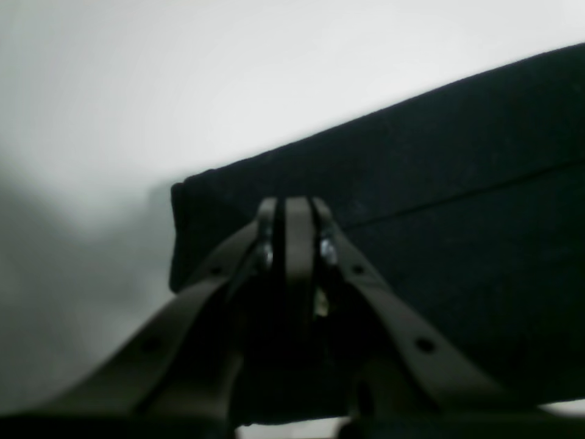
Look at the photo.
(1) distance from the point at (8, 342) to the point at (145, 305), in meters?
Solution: approximately 0.127m
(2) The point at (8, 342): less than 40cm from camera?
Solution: yep
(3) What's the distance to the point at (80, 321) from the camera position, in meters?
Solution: approximately 0.253m
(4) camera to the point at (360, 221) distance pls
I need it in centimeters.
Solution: approximately 17.9cm
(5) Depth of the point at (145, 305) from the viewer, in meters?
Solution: approximately 0.243m
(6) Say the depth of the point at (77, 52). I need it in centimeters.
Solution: approximately 24.4cm
